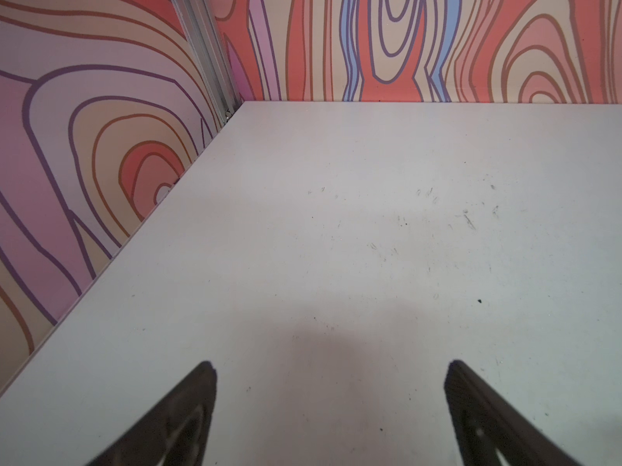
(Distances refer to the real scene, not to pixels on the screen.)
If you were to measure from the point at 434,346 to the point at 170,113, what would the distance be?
1.347 ft

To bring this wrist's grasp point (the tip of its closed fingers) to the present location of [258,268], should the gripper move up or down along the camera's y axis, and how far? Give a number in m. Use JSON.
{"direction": "up", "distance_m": 0.022}

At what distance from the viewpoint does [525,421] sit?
5.8cm

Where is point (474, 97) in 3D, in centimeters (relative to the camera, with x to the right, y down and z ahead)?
(24.2, -18.7, 36.3)

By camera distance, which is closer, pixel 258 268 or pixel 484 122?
pixel 258 268

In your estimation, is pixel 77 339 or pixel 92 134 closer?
pixel 77 339

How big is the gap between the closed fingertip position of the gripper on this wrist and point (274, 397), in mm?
83

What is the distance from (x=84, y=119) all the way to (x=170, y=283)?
0.19 m

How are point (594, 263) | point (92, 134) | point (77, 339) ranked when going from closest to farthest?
1. point (594, 263)
2. point (77, 339)
3. point (92, 134)

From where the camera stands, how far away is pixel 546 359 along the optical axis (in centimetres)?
14.6

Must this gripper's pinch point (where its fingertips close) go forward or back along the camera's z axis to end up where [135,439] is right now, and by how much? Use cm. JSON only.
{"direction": "back", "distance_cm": 3.4}

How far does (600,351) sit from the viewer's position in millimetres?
143

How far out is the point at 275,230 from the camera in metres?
0.24

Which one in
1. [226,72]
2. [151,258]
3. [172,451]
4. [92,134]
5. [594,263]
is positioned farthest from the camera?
[226,72]

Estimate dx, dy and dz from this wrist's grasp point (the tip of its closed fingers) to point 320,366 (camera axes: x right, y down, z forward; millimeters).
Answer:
(0, 29, 72)

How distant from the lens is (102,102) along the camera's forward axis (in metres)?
0.29

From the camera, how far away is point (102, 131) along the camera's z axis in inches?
11.65

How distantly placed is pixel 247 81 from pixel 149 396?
1.408 feet

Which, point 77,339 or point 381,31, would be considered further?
point 381,31

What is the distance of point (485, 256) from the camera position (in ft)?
0.63

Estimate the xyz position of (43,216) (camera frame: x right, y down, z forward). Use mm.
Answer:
(-242, -14, 258)

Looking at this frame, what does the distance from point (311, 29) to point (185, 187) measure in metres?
0.27

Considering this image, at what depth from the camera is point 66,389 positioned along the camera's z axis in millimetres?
185

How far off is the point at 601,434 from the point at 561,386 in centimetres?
2.2

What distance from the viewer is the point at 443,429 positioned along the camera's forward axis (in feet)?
0.24

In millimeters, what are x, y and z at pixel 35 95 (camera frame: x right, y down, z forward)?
(-236, -111, 243)

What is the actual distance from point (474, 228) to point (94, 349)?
0.30 metres
